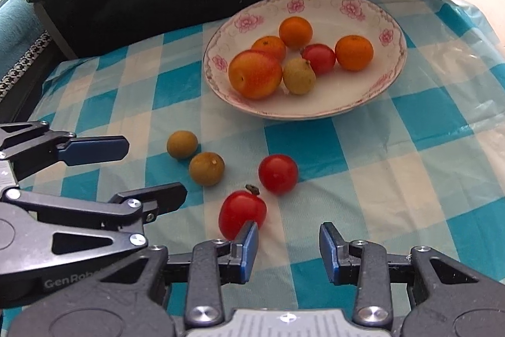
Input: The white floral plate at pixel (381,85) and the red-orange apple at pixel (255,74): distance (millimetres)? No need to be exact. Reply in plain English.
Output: Going straight from the white floral plate to the red-orange apple covers 96 millimetres.
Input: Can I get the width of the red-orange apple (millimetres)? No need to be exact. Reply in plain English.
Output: The breadth of the red-orange apple is about 44 millimetres.
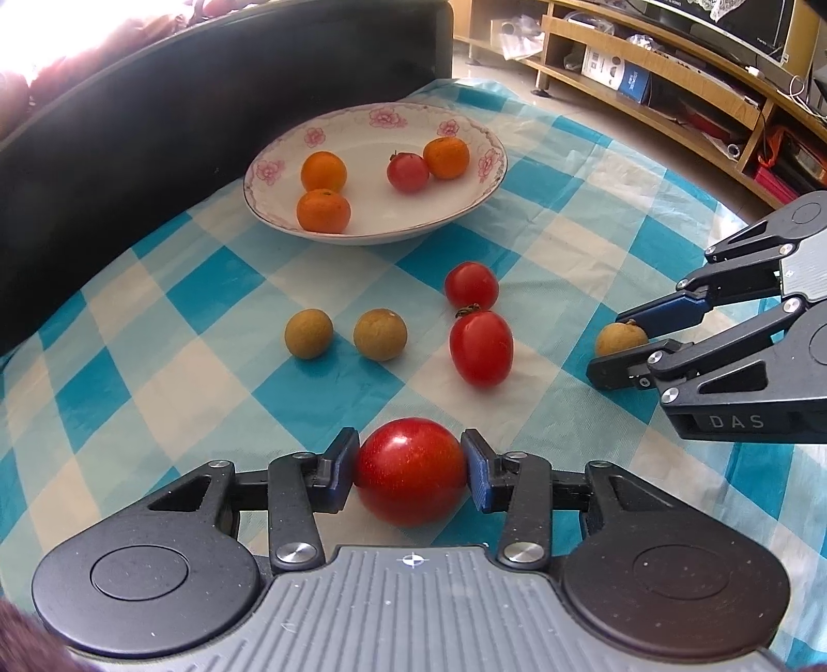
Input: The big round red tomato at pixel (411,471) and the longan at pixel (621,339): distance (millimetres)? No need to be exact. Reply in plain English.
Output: Going straight from the big round red tomato to the longan covers 121 millimetres.
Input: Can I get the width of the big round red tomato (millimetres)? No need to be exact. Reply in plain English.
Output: The breadth of the big round red tomato is about 38 millimetres.
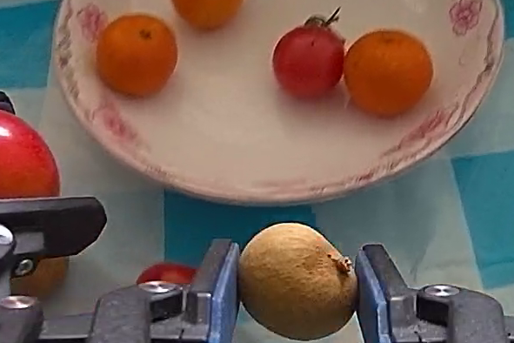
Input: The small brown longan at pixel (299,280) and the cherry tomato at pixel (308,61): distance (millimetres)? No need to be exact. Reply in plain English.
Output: Going straight from the small brown longan to the cherry tomato covers 128 millimetres.
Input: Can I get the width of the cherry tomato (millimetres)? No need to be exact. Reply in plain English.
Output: The breadth of the cherry tomato is about 30 millimetres.
